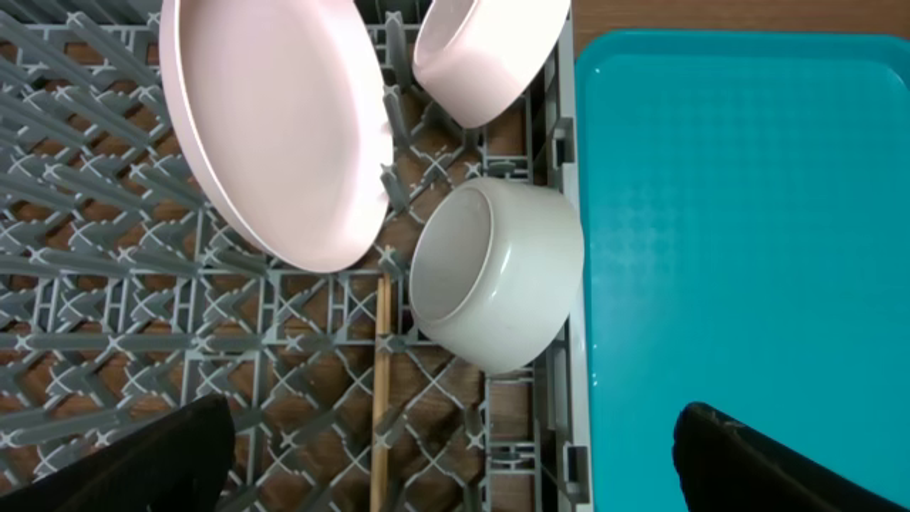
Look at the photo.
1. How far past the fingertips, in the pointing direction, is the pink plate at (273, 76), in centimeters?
20.7
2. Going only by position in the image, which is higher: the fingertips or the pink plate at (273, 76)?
the pink plate at (273, 76)
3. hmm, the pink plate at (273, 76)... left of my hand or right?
left
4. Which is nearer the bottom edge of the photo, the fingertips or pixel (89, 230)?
the fingertips
